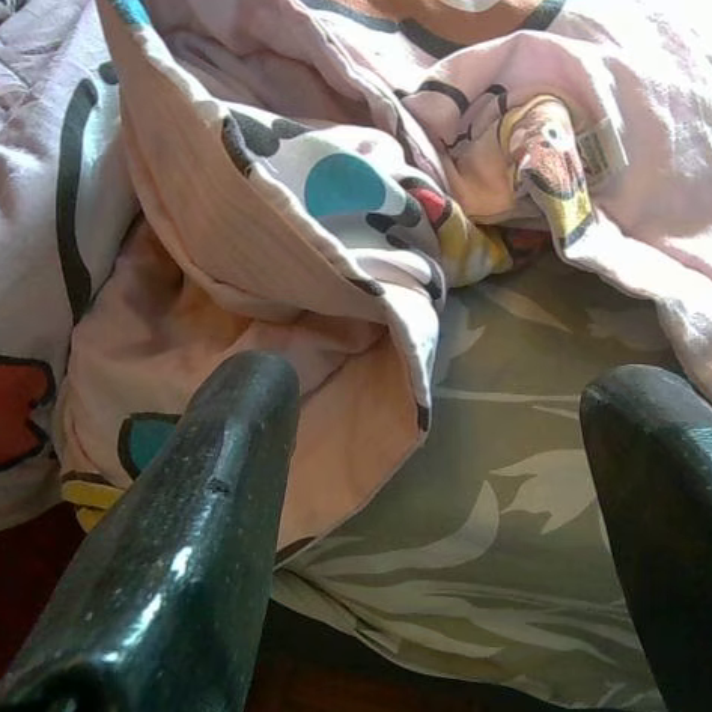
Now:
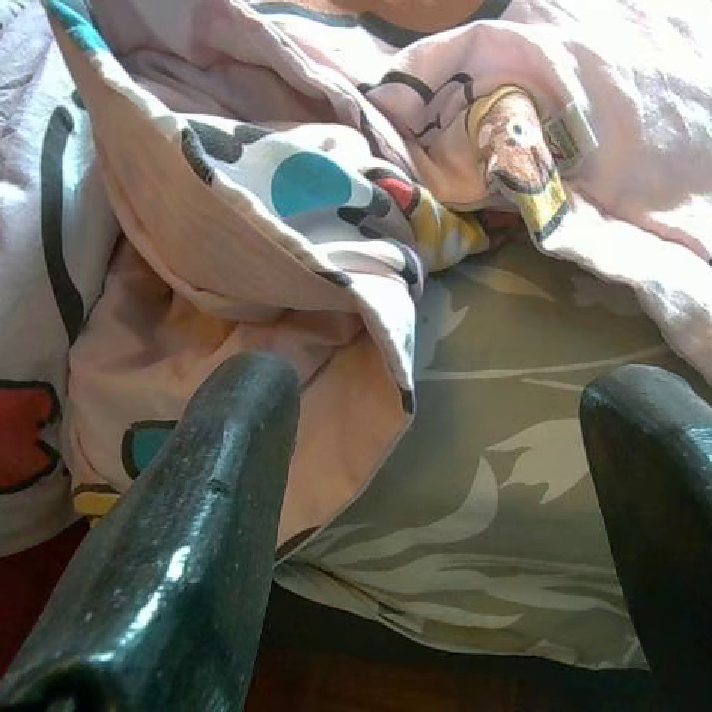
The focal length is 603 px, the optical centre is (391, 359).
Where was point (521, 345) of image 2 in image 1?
[534, 370]
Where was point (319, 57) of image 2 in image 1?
[360, 59]
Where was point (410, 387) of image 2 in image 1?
[427, 404]
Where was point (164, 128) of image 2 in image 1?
[205, 114]
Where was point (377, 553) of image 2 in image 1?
[365, 566]
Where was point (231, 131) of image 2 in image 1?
[269, 124]
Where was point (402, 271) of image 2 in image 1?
[427, 284]
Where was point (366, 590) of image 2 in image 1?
[346, 604]
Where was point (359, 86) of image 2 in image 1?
[395, 92]
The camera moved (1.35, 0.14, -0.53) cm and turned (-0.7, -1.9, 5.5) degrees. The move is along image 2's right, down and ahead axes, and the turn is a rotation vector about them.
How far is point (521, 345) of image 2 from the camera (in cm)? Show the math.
In image 1: (534, 370)
Lens distortion: small
Corrected for the turn = (534, 370) rotated by (0.7, 1.9, -5.5) degrees = (555, 348)
Parallax in x = 555 − 521 = 34 px
Pixels from centre = 555 − 391 = 164 px
Depth = (focal length × move right − pixels from centre × move ahead) ÷ parallax = (603 × 1.35 − 164 × (-0.53)) ÷ 34 = (814.05 − (-86.92)) ÷ 34 = 900.97 ÷ 34 = 26.5 cm
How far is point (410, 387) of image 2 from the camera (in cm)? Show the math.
In image 1: (427, 404)
Lens distortion: small
Corrected for the turn = (427, 404) rotated by (0.7, 1.9, -5.5) degrees = (451, 392)
Parallax in x = 451 − 410 = 41 px
Pixels from centre = 451 − 391 = 60 px
Depth = (focal length × move right − pixels from centre × move ahead) ÷ parallax = (603 × 1.35 − 60 × (-0.53)) ÷ 41 = (814.05 − (-31.8)) ÷ 41 = 845.85 ÷ 41 = 20.6 cm
